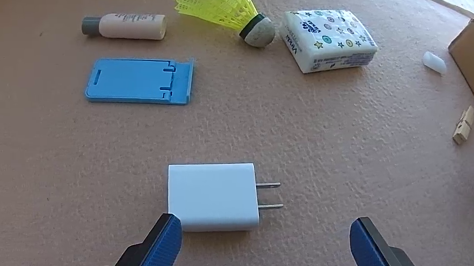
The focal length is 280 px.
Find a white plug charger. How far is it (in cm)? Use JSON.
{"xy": [213, 197], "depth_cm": 13.8}
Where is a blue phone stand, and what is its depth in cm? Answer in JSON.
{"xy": [138, 81], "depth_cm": 17.6}
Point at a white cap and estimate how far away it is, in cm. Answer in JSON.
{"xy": [433, 63], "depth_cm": 27.0}
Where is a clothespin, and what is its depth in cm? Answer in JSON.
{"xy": [462, 126], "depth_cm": 23.3}
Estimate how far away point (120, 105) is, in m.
0.170
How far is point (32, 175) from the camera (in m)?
0.134
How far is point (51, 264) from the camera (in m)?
0.116
